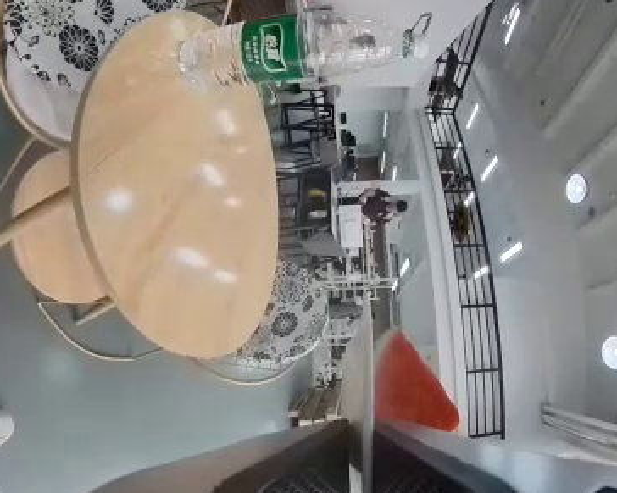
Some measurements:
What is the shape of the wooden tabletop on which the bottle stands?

The tabletop has a rounded outline.

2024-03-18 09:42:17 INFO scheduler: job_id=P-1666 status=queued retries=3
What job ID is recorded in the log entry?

P-1666

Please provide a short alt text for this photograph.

A sideways view of an indoor space with a bottle on a wooden table, patterned chairs and an upper-level railing.

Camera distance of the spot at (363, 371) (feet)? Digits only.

0.3

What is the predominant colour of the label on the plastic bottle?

Green

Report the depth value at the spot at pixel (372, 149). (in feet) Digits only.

20.5

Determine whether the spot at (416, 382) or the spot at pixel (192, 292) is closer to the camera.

spot at (416, 382)

